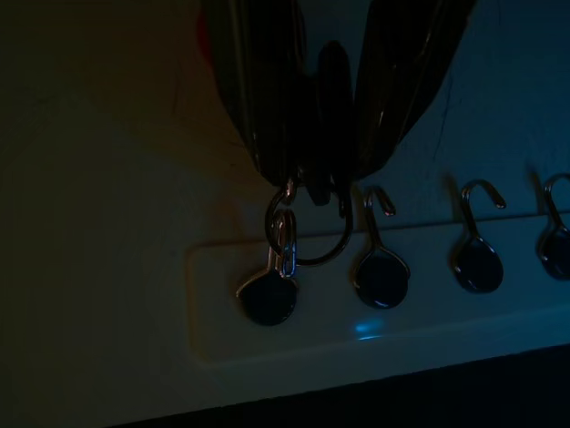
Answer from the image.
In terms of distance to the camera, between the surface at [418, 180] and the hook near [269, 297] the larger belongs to the surface at [418, 180].
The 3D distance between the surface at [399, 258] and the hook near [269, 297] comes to 2in.
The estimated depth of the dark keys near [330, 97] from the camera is 3in.
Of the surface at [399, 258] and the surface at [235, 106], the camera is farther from the surface at [399, 258].
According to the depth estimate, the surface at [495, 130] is 6in from the camera.
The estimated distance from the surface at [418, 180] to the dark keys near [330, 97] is 3in.
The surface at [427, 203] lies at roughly 6in from the camera.
